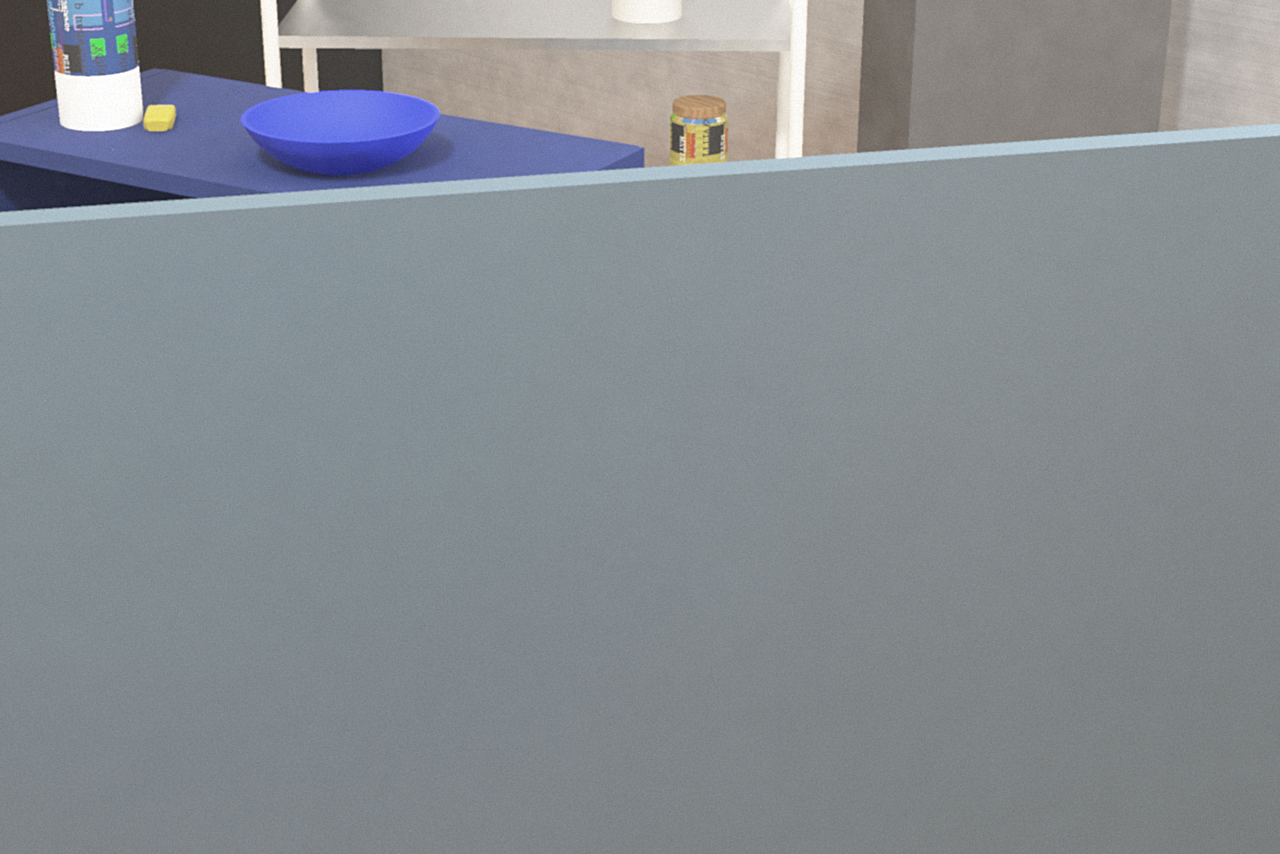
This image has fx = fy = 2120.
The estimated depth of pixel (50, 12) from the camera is 5.0 feet.
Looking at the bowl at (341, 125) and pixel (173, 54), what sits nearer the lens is the bowl at (341, 125).
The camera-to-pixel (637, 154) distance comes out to 4.9 feet.
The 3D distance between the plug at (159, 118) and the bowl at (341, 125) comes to 0.5 feet.
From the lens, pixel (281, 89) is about 5.4 feet away.
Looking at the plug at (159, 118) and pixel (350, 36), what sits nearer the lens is the plug at (159, 118).
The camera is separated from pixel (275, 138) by 4.6 feet.
